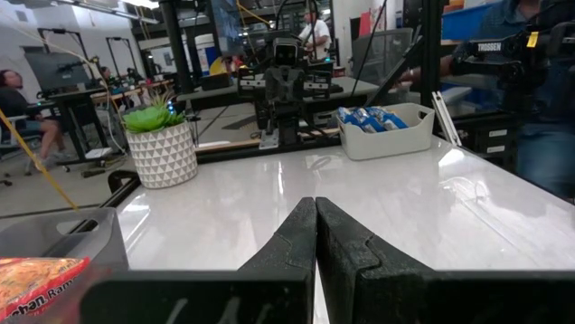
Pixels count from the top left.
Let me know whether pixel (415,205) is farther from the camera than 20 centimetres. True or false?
True.
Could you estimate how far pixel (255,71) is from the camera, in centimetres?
About 58.3 centimetres.
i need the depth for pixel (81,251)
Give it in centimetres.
About 38.6 centimetres.
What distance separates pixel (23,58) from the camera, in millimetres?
About 3818 millimetres.
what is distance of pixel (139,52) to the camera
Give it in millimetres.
About 4625 millimetres.
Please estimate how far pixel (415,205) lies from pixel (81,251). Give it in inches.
About 18.5 inches.
